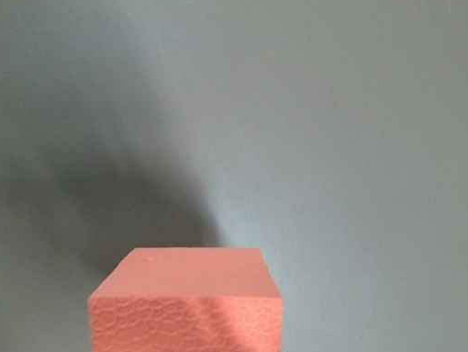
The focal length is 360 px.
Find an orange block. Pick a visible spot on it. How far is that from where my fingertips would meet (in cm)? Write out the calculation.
Where the fingertips would meet: pixel (194, 342), depth: about 16.4 cm
Orange block: pixel (185, 319), depth: about 10.5 cm
Forward = object depth - fingertip depth = 10.5 - 16.4 = -5.9 cm
Right of the fingertips: about 0.1 cm
Down from the fingertips: about -2.8 cm
Total distance = sqrt(forward^2 + right^2 + down^2) = sqrt((-5.9)^2 + 0.1^2 + (-2.8)^2) = 6.5 cm
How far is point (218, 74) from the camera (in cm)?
23.1
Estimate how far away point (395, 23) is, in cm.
24.1
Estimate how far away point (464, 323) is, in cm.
25.6
